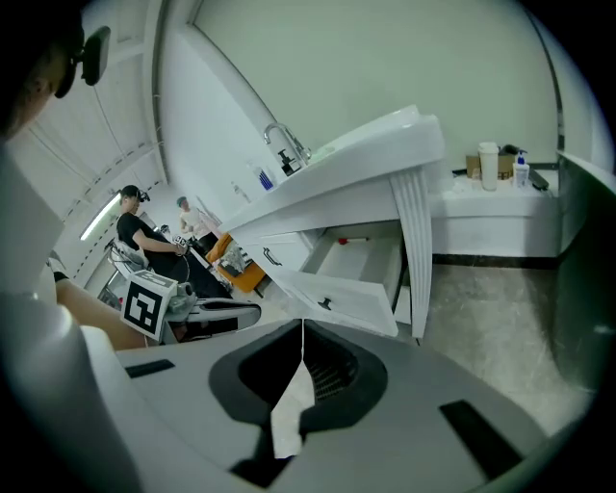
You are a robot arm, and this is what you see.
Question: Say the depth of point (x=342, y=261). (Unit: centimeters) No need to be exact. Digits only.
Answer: 43

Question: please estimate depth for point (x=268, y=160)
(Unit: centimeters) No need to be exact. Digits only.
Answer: 86

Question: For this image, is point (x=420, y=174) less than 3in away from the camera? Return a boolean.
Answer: false

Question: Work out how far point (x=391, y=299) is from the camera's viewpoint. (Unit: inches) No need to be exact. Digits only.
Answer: 10

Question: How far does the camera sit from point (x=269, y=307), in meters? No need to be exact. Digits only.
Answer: 1.22

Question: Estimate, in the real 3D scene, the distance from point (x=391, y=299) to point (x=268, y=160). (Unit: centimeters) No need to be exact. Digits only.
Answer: 101

